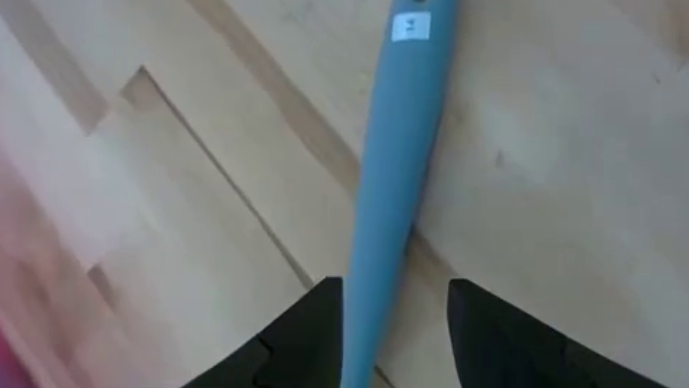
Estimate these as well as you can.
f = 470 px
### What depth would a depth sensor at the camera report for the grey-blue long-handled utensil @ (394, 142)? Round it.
15 centimetres.

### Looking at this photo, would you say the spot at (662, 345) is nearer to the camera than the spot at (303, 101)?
Yes.

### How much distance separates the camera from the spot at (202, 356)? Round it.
19 centimetres.

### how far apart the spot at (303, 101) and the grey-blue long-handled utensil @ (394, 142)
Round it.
4 centimetres.

